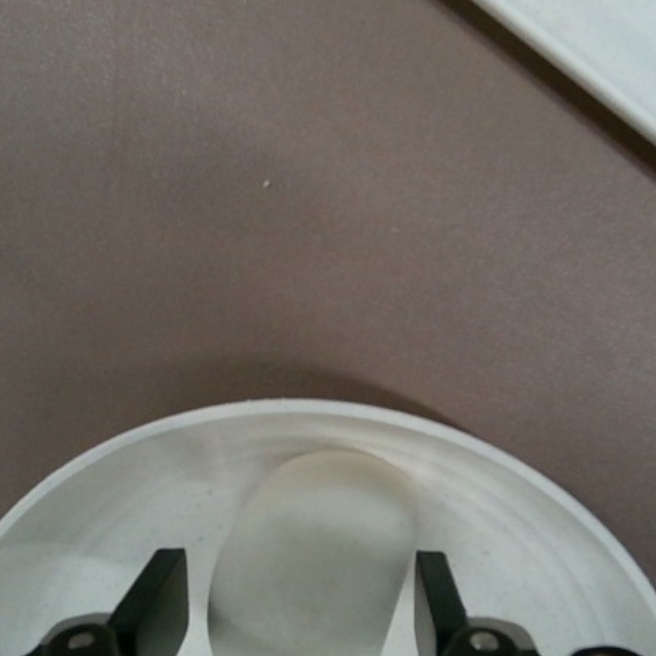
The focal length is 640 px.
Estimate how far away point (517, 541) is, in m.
0.161
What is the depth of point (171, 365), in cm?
16.4
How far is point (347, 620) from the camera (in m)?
0.136
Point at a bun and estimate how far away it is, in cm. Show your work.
Location: (309, 595)
Opposite edges: (215, 558), (392, 619)
Span in the image = sqrt((392 - 215)^2 + (619 - 558)^2) = 187 px
Actual span ≈ 4.2 cm
Distance = focal length * actual span / span in the image = 640 * 4.2 / 187 = 14.4 cm
